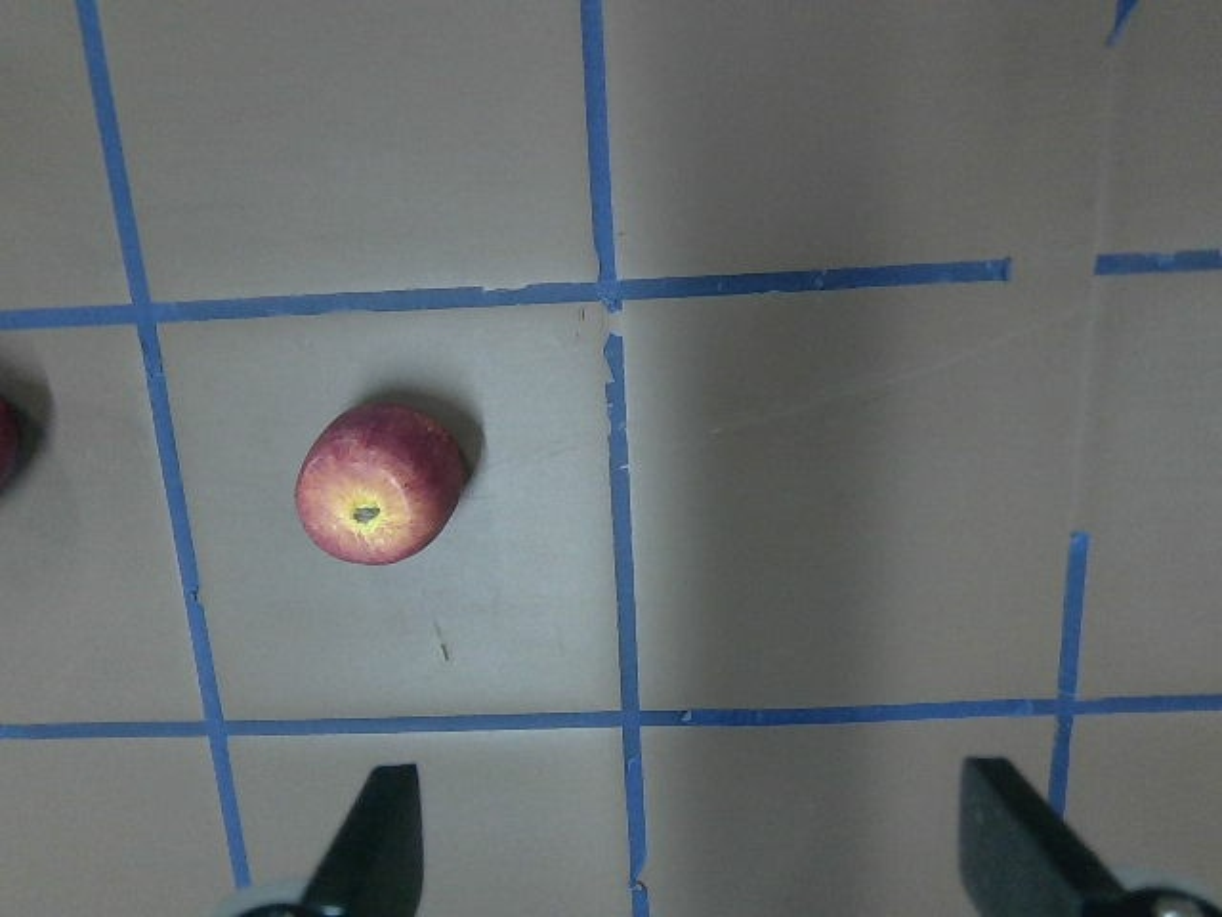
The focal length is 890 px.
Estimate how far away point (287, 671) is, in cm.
50.2
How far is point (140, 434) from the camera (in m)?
0.470
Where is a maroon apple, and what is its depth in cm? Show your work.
Position in the image: (384, 472)
Edges: (342, 558), (416, 411)
Span in the image = sqrt((416 - 342)^2 + (558 - 411)^2) = 165 px
True span: about 7.8 cm
Distance = focal length * true span / span in the image = 890 * 7.8 / 165 = 42.1 cm
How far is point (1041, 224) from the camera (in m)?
0.425
